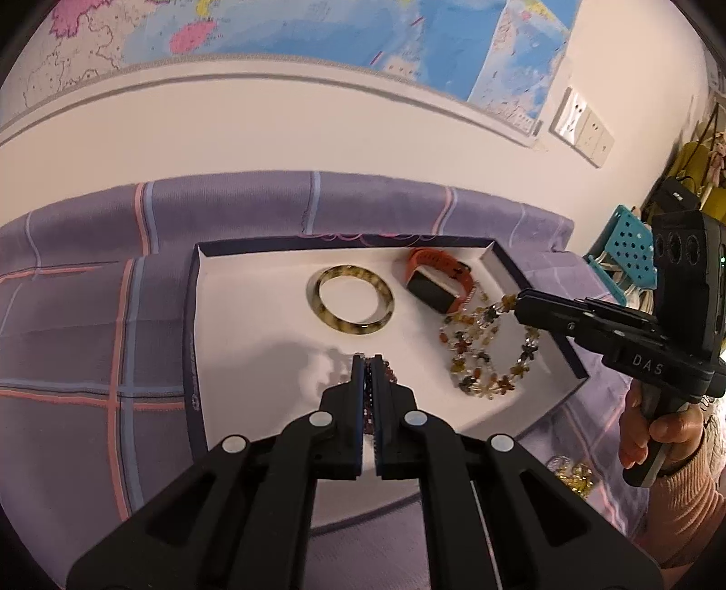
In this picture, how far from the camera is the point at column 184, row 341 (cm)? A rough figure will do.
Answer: approximately 12 centimeters
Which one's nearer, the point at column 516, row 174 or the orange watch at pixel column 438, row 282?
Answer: the orange watch at pixel column 438, row 282
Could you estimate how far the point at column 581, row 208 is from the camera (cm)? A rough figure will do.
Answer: approximately 49 centimeters
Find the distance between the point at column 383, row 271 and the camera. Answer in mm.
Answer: approximately 240 millimeters
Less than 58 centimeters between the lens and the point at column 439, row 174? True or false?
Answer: true
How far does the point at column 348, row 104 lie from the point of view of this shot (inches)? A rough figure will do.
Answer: approximately 8 inches
